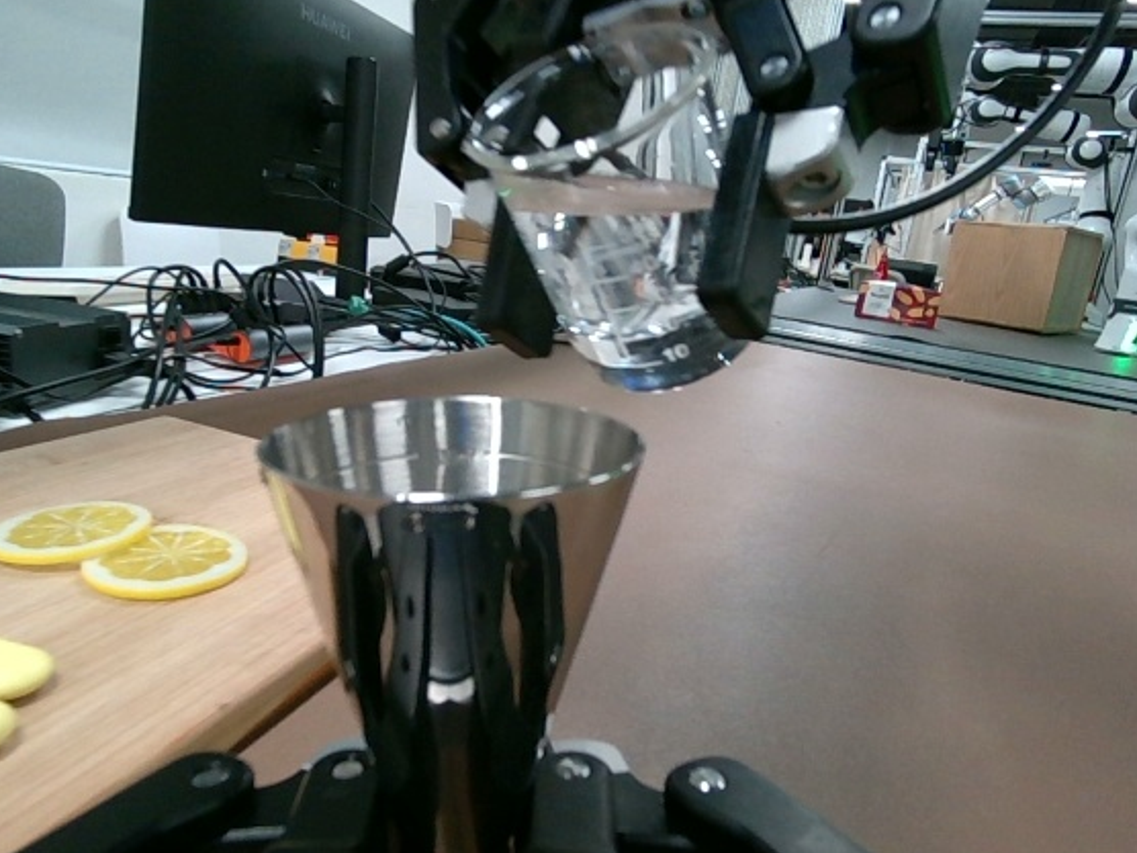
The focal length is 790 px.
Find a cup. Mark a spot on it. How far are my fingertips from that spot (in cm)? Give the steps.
Where the fingertips would meet: at (481, 708), depth ≈ 16.4 cm
Cup: at (602, 140), depth ≈ 18.7 cm
Ahead = object depth - fingertip depth = 18.7 - 16.4 = 2.3 cm
Right of the fingertips ≈ 2.7 cm
Down from the fingertips ≈ -12.6 cm
Distance = √(ahead² + right² + down²) = √(2.3² + 2.7² + (-12.6)²) = 13.1 cm
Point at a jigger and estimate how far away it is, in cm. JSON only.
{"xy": [452, 522], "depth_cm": 8.5}
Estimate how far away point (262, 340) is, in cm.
76.5
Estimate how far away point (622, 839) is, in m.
0.10
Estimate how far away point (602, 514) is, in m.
0.10
